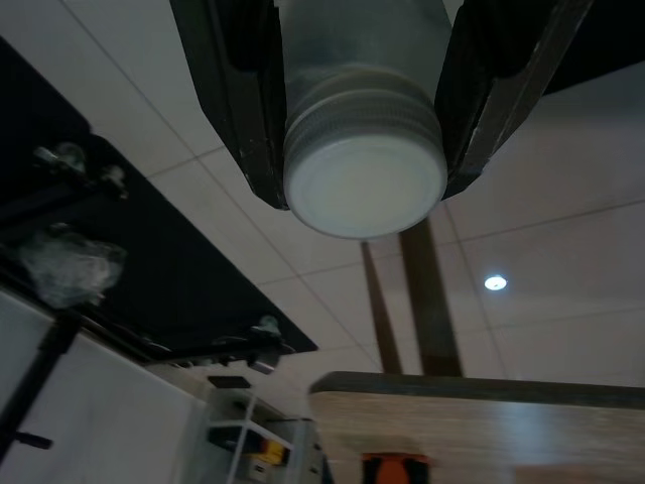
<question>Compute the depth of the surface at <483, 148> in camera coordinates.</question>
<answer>7.5 centimeters.</answer>
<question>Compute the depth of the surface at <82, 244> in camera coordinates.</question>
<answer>122.7 centimeters.</answer>
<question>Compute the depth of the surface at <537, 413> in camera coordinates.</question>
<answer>30.5 centimeters.</answer>
